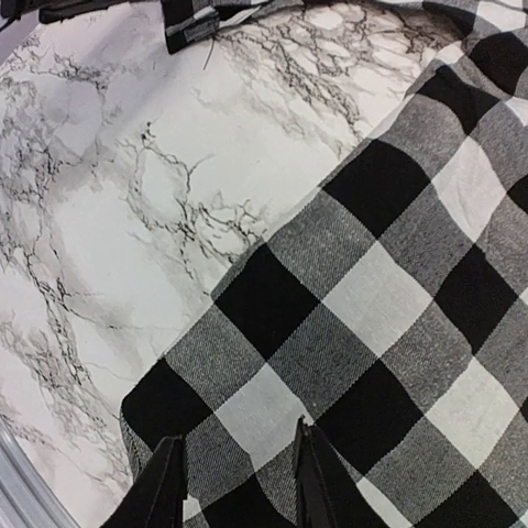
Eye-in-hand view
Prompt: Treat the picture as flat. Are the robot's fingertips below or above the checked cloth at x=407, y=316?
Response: below

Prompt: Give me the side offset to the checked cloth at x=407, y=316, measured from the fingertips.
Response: right by 79 millimeters

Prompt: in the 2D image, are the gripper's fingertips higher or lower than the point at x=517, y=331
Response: lower

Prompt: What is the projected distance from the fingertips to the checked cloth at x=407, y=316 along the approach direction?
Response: approx. 65 millimeters

